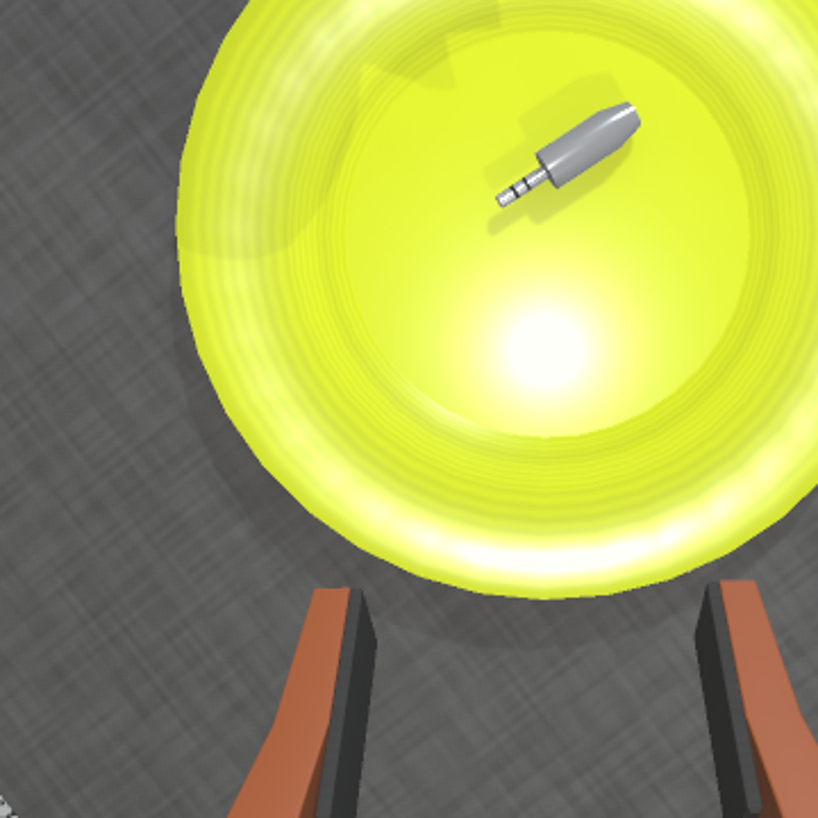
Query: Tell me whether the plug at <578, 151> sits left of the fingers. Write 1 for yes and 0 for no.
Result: 0
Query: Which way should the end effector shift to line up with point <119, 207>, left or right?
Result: Left, that's it.
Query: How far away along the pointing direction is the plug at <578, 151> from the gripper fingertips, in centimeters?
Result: I'd say 11.9 cm.
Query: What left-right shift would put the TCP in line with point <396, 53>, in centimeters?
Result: About 3.2 cm to the left, I think.
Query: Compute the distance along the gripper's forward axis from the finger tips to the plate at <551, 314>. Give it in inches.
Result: Approximately 3.9 in.
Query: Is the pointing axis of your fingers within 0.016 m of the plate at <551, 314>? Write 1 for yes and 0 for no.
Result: 0
